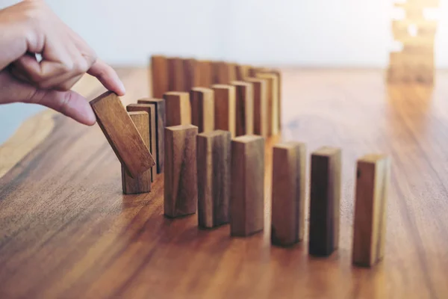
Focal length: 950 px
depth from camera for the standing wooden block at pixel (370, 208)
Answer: around 642 millimetres
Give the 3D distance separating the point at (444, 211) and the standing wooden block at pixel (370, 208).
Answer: around 131 millimetres
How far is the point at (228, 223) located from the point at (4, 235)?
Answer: around 166 millimetres
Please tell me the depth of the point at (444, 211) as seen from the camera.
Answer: around 750 millimetres
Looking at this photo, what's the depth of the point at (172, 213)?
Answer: around 732 millimetres
